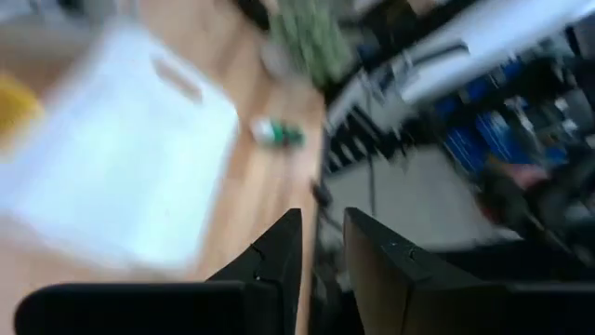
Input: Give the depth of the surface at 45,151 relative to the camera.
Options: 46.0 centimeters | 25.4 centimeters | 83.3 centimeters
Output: 25.4 centimeters
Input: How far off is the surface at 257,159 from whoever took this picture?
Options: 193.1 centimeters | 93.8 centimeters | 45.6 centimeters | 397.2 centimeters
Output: 45.6 centimeters
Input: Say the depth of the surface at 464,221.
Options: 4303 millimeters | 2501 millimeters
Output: 4303 millimeters
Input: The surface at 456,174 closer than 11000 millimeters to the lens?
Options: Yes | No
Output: Yes
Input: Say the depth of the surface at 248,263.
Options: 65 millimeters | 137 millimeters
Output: 65 millimeters
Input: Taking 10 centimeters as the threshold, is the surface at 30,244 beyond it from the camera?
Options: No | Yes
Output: Yes
